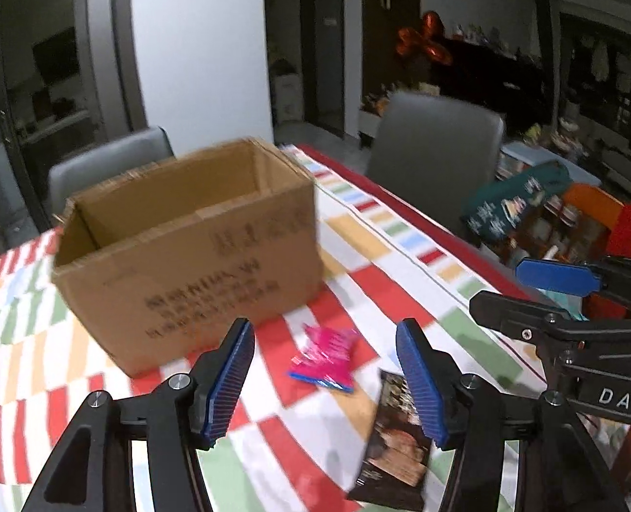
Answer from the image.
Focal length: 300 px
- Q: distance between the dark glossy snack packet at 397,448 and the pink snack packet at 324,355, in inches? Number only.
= 4
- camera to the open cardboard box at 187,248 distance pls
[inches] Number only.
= 8
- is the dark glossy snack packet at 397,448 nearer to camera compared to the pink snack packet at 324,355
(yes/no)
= yes
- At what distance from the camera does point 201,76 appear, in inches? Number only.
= 43
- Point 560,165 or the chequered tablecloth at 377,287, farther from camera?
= point 560,165
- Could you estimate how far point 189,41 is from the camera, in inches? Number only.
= 38
